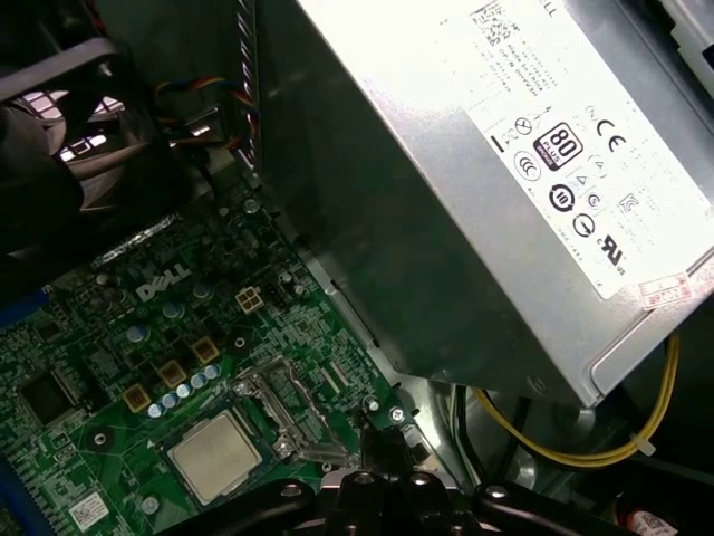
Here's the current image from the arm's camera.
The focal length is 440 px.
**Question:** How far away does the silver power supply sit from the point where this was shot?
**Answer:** approx. 10.2 cm

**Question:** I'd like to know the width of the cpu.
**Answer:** approx. 3.3 cm

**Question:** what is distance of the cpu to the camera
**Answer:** approx. 20.5 cm

